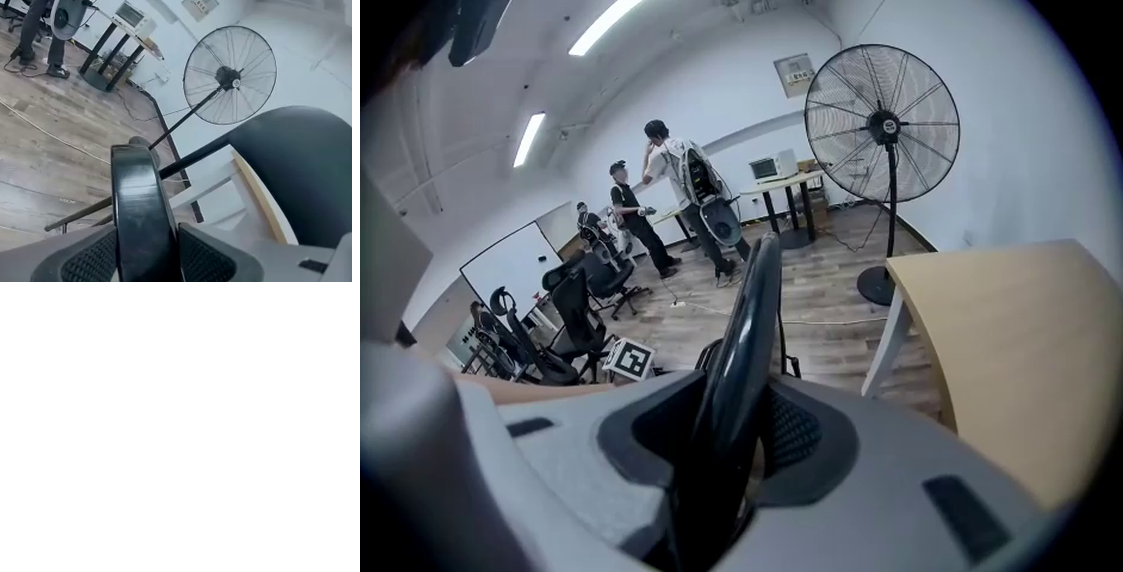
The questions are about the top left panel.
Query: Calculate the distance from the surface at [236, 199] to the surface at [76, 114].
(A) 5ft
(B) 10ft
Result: (A) 5ft
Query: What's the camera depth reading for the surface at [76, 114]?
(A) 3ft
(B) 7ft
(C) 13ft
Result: (A) 3ft
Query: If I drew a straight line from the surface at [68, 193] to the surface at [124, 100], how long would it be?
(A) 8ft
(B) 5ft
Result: (B) 5ft
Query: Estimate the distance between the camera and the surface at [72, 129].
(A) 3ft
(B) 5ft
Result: (A) 3ft
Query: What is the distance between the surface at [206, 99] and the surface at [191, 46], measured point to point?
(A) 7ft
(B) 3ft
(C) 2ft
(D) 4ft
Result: (A) 7ft
